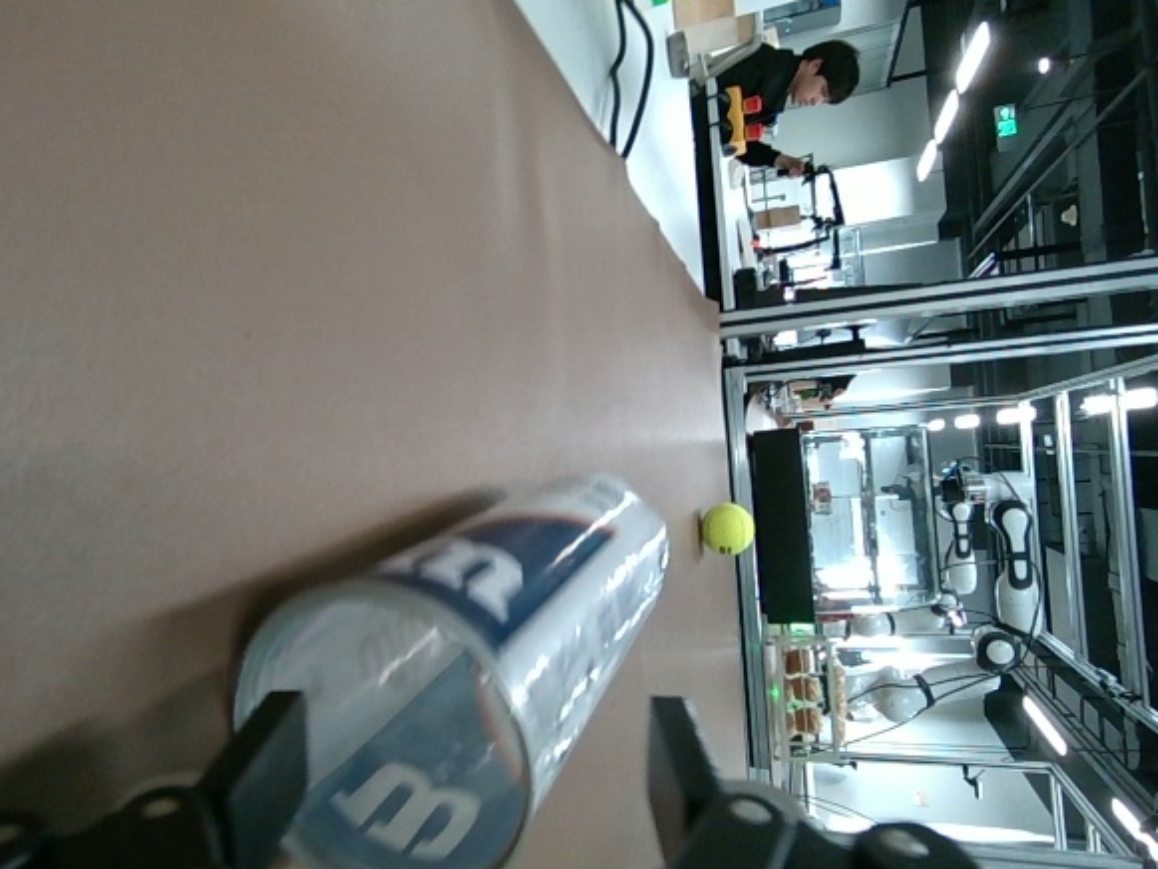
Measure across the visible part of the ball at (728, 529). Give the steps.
Actual span ~ 6.6 cm
Opposite edges: (728, 503), (728, 555)
Span in pixels = 555 - 503 = 52 px
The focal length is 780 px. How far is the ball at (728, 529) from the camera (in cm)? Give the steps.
Depth = focal length * actual span / span in pixels = 780 * 6.6 / 52 = 99.0 cm
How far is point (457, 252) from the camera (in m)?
0.34
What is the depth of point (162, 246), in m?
0.17
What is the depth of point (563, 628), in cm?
20.9
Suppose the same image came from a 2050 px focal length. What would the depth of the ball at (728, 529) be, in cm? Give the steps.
Depth = focal length * actual span / span in pixels = 2050 * 6.6 / 52 = 260.2 cm
